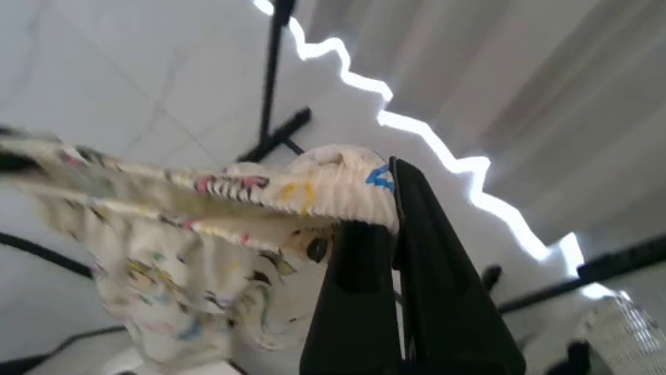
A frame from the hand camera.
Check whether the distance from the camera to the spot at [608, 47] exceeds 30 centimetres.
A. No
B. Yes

B. Yes

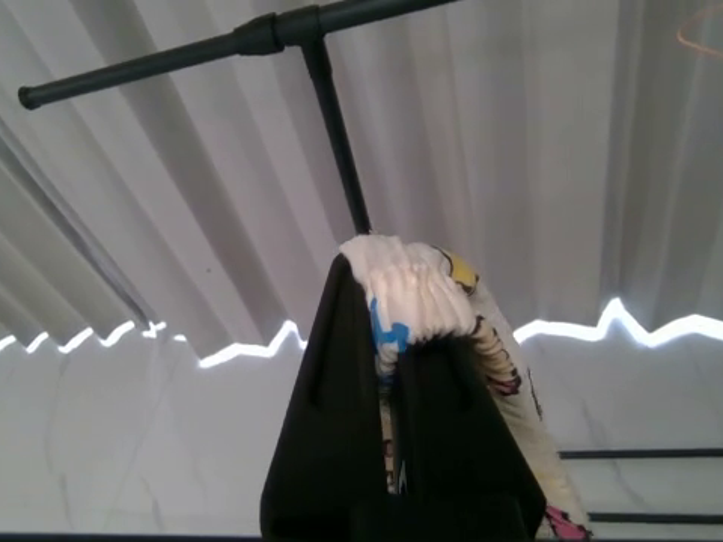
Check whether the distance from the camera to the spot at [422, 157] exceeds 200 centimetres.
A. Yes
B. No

B. No

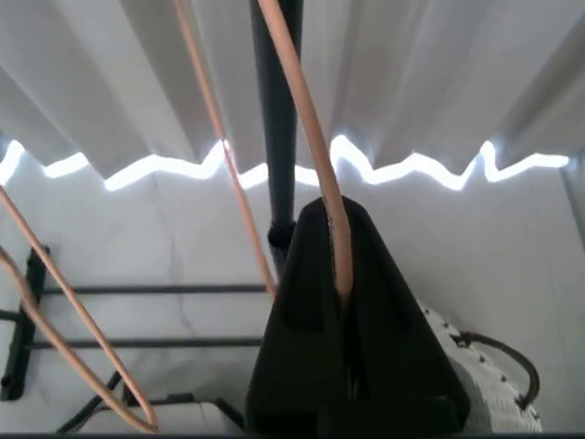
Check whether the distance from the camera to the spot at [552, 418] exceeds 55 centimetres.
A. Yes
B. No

A. Yes

